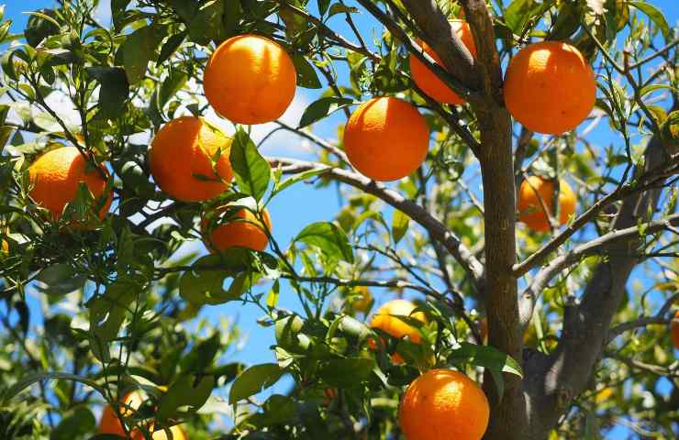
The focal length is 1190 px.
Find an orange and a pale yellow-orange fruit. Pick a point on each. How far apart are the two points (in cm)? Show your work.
Orange: pixel (550, 87), depth ≈ 92.9 cm
Pale yellow-orange fruit: pixel (250, 80), depth ≈ 95.1 cm
Gap across the image ≈ 23.6 cm
Depth gap = 95.1 − 92.9 = 2.2 cm
Straight-line distance = √(gap across the image² + depth gap²) = √(23.6² + 2.2²) = 23.7 cm
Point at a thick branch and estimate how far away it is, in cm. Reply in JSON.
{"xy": [399, 205], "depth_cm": 124.5}
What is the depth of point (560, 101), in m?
0.939
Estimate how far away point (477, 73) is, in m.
0.964
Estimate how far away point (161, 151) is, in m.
1.065
